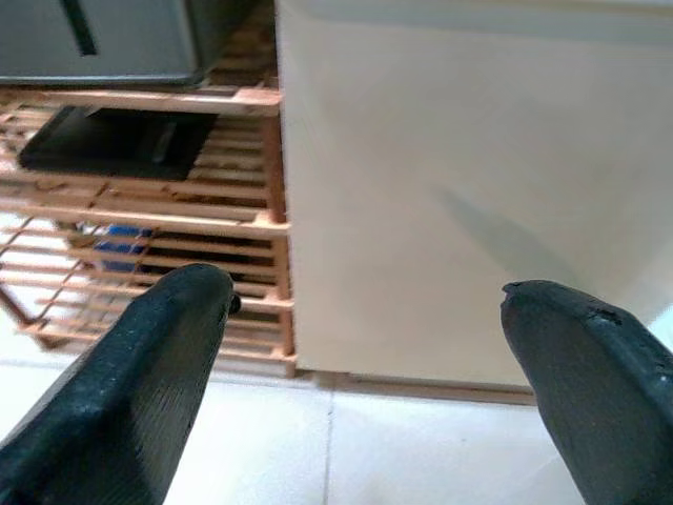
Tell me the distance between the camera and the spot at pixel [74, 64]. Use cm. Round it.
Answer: 44 cm.
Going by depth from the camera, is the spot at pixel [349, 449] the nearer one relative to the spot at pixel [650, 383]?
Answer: No.
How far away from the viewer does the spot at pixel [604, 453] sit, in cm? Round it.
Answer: 7 cm.
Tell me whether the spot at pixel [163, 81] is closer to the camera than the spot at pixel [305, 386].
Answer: Yes.
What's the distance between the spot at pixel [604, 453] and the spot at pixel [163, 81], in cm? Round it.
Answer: 48 cm.
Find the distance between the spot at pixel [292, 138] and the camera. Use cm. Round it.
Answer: 42 cm.
